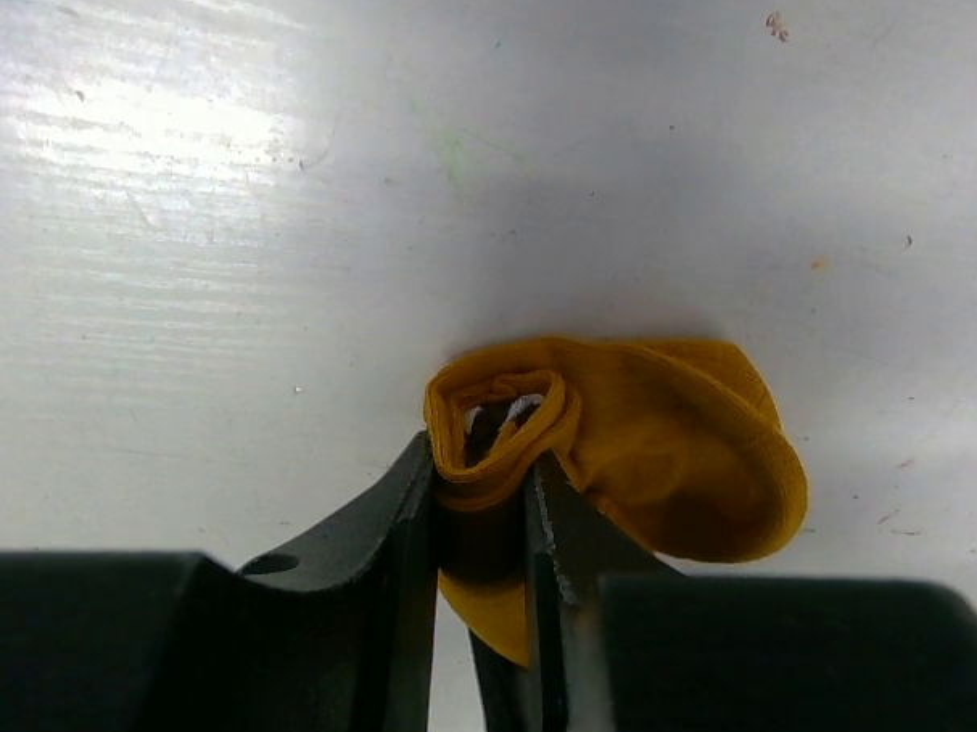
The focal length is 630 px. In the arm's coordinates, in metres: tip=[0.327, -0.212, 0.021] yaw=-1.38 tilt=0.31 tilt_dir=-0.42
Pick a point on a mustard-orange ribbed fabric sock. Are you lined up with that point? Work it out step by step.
Mustard-orange ribbed fabric sock: at (660, 427)
Where the gripper would land: (487, 448)
Error right in the image ~ 0.044 m
Error up in the image ~ 0.001 m
Image right, in the arm's axes = (cos(yaw), sin(yaw)) = (cos(-1.38), sin(-1.38)) = (0.190, -0.982)
Image up, in the arm's axes = (-sin(yaw), cos(yaw)) = (0.982, 0.190)
Move = error right * image right + error up * image up = 0.044 * (0.190, -0.982) + 0.001 * (0.982, 0.190) = (0.009, -0.043) m
New position = tip + move = (0.327, -0.212) + (0.009, -0.043) = (0.336, -0.255) m
Distance to move = sqrt(0.009**2 + (-0.043)**2) = 0.044 m
Lined up (within 0.02 m)? 0.044 >= 0.02, so no
